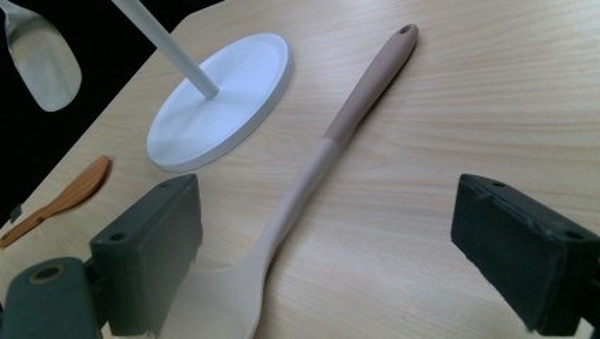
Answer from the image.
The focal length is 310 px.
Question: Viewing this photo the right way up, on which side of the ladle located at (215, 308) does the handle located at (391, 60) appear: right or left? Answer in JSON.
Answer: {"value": "right"}

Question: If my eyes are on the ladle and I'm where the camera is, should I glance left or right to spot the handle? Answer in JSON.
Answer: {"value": "right"}

